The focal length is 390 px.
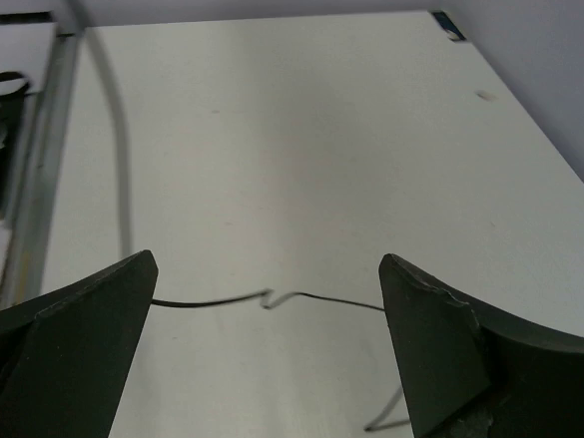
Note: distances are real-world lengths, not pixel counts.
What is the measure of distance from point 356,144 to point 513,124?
10.40 inches

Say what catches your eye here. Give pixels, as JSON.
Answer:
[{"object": "cord", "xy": [213, 303]}]

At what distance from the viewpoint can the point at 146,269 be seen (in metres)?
0.142

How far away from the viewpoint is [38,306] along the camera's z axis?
8.9cm

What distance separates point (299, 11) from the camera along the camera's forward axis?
2.530 ft

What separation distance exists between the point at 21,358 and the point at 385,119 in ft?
1.943

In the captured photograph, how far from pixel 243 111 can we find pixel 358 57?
25.1 cm

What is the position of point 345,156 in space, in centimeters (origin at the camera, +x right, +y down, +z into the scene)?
(7.5, -8.8, 54.9)

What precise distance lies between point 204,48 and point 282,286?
466 mm

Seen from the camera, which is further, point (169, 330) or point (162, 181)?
point (162, 181)

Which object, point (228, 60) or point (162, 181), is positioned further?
point (228, 60)

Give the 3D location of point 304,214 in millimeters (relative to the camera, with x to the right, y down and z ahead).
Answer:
(16, -6, 487)

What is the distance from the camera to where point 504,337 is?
0.244 feet

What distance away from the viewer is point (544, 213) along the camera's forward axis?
518 mm

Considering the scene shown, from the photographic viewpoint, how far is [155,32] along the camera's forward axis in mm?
689

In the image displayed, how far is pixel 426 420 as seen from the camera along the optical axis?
0.351 feet

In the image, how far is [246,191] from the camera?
1.643 feet

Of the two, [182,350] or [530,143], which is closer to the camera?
[182,350]
